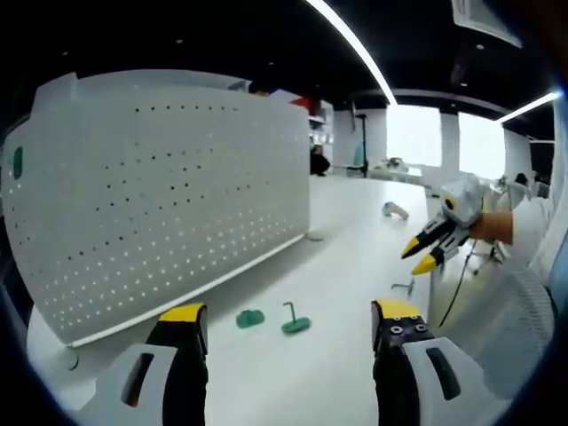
- Need depth of the surface at column 341, row 208 from the camera. I need it in centimetres.
- Approximately 81.6 cm
- Along the viewing direction, how far away is the surface at column 301, row 286 in centimetres?
- Approximately 34.3 cm
- Which one is more in the foreground, the pegboard panel at column 169, row 195 or the white tabletop at column 355, row 257?
- The pegboard panel
- distance camera the flat green blob at column 250, row 318
I need it in centimetres.
- Approximately 25.5 cm
- i need the depth for the surface at column 153, row 129
I need it in centimetres.
- Approximately 20.3 cm
- Based on this photo, what's the distance between the pegboard panel at column 169, row 195 and the flat green blob at column 250, row 318 in centimetres?
- Approximately 22.5 cm
